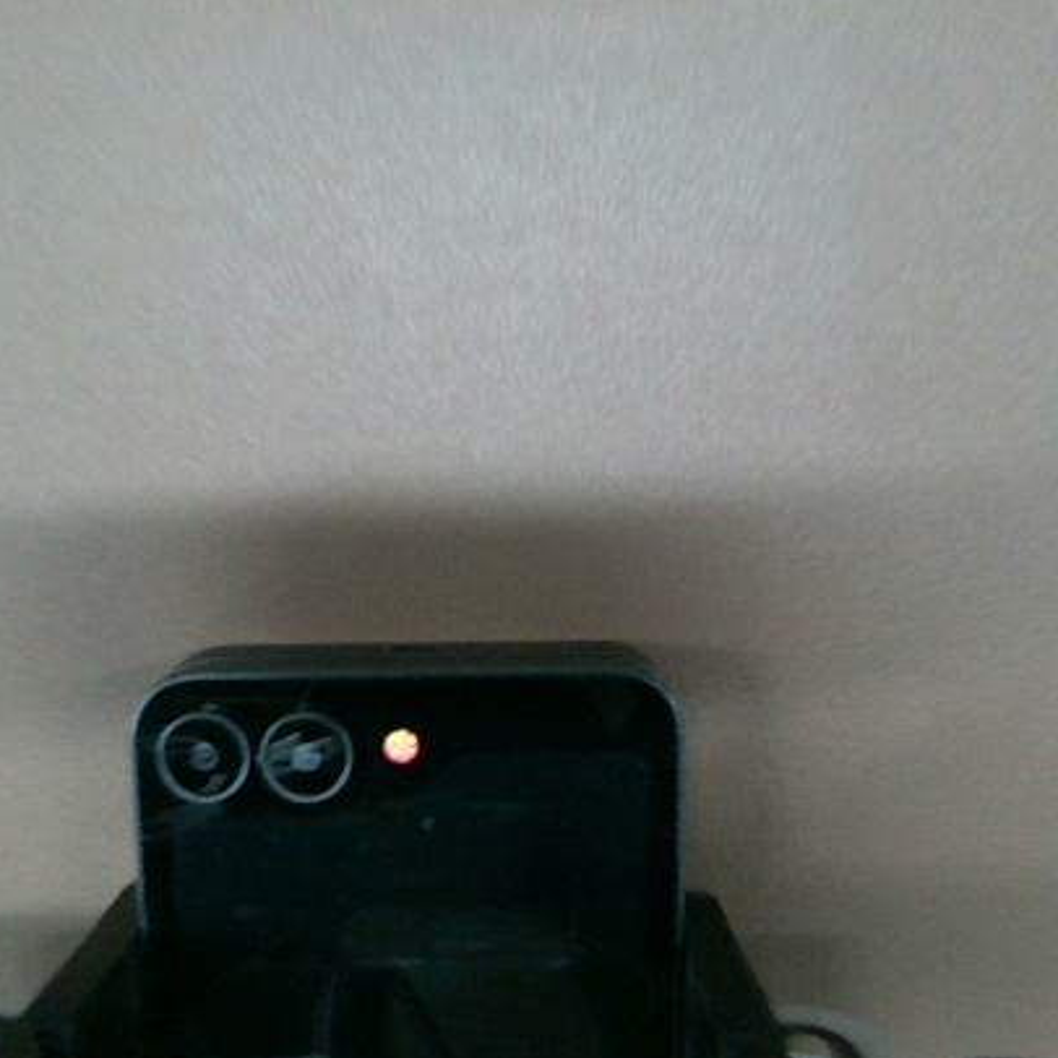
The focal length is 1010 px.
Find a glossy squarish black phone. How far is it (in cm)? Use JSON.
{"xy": [410, 848], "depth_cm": 12.9}
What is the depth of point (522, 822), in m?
0.129
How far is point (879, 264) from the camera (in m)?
0.134
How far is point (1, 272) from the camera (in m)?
0.135
